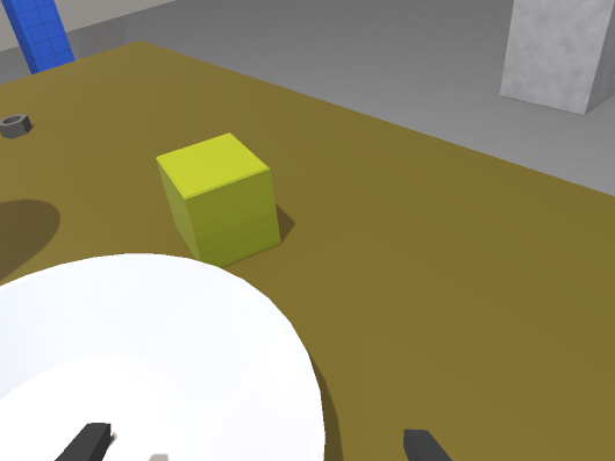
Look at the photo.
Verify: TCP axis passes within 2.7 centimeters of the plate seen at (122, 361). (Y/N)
N.
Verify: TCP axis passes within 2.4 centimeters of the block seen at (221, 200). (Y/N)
N.
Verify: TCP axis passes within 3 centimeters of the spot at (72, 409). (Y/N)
N.
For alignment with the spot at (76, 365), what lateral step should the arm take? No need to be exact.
Left 6 centimeters.
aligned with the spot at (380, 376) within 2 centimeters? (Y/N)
N.
